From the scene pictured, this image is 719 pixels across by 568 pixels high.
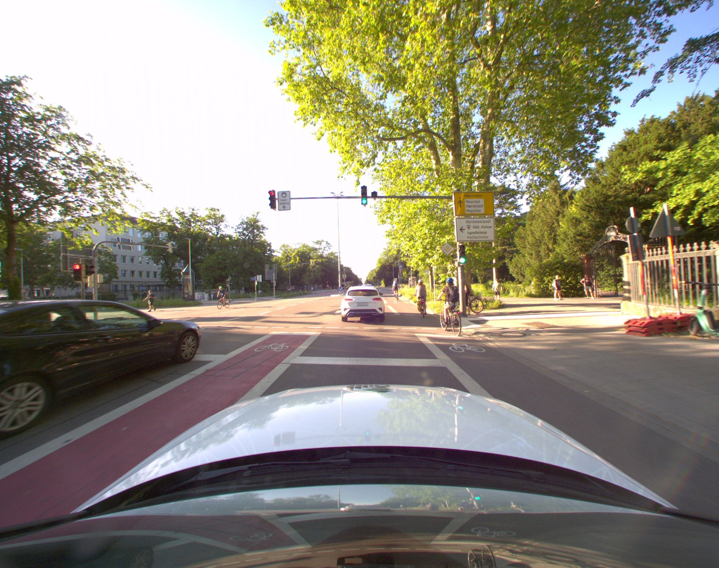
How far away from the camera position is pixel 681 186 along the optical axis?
766cm

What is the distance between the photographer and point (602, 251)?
952 inches

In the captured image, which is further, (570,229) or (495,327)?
(570,229)

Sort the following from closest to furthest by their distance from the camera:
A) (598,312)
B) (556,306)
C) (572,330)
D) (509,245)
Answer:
(572,330) < (598,312) < (556,306) < (509,245)

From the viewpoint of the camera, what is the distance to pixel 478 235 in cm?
1176

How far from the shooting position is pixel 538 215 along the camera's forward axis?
41182 mm

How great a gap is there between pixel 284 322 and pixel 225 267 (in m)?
46.7

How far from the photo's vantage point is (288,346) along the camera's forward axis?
22.5ft

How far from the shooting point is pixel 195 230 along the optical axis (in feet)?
197

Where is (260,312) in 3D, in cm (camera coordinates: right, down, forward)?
(-624, 178, 1611)

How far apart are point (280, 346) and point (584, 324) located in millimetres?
8764

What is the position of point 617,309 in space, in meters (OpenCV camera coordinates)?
(9.96, 1.06, 10.60)

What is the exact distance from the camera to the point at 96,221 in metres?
12.2

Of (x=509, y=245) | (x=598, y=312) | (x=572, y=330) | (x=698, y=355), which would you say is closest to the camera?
(x=698, y=355)

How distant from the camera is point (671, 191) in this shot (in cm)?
881

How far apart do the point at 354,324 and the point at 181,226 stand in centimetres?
6326

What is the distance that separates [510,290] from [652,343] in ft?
99.6

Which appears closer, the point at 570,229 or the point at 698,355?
the point at 698,355

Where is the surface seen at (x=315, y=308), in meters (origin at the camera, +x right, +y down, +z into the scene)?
(-3.24, 1.70, 17.73)

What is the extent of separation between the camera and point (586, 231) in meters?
25.2

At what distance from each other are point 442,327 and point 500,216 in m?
8.87

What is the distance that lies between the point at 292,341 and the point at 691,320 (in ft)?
30.1

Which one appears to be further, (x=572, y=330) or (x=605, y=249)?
(x=605, y=249)
